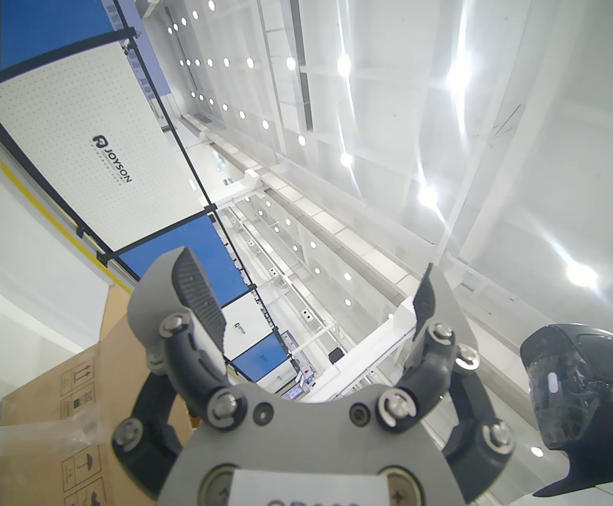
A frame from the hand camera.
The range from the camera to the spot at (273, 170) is 891.0 centimeters.
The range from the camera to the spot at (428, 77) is 372.9 centimeters.
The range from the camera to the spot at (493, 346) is 488.8 centimeters.
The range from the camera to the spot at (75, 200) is 179.2 centimeters.
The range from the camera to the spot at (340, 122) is 567.9 centimeters.
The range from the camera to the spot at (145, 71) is 162.9 centimeters.
